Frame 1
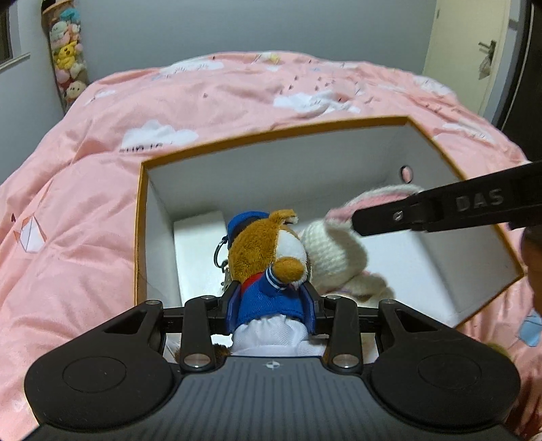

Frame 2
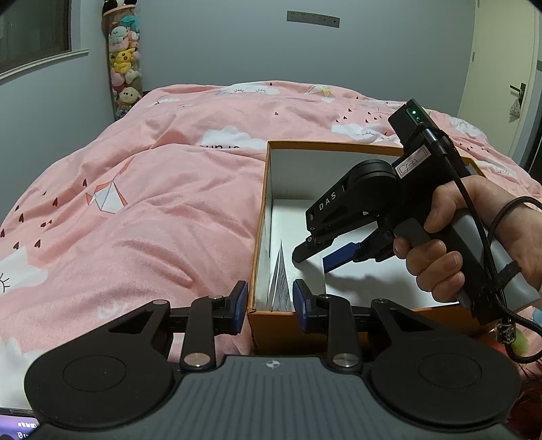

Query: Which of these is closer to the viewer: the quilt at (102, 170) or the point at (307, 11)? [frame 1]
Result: the quilt at (102, 170)
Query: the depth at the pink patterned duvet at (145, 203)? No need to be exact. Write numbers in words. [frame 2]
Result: twenty-eight centimetres
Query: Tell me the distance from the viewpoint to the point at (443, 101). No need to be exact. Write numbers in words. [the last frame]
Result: one hundred eighty-nine centimetres
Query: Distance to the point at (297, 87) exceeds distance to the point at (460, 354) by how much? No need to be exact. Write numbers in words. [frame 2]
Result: ninety-nine centimetres
